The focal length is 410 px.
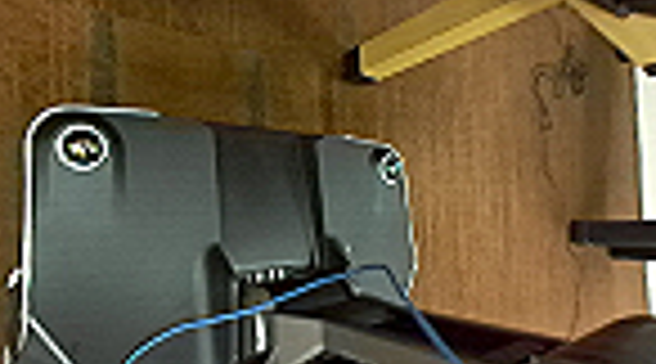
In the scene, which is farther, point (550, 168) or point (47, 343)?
point (550, 168)

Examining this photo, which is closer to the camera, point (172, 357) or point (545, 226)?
point (172, 357)

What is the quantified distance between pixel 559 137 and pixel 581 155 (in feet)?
0.778

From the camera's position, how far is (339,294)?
554mm

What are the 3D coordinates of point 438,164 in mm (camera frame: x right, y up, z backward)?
(372, 60, -1374)

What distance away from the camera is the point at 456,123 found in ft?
4.775

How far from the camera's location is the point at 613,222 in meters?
1.924

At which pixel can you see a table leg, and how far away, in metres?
(451, 33), 0.885 metres

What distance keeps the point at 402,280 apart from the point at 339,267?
189 mm

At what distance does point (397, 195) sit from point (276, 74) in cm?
43.3

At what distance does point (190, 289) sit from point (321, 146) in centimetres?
32.7

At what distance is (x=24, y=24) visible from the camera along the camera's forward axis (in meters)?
0.701

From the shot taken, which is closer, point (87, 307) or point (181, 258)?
point (87, 307)

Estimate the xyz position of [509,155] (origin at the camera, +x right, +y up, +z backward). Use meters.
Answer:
(0.739, 0.109, -1.651)

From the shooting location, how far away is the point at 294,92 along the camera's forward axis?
1031 millimetres

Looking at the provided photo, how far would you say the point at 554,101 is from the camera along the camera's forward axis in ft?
6.284

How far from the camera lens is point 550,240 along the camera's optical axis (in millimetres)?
1795

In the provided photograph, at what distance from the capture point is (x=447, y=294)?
1.350 m
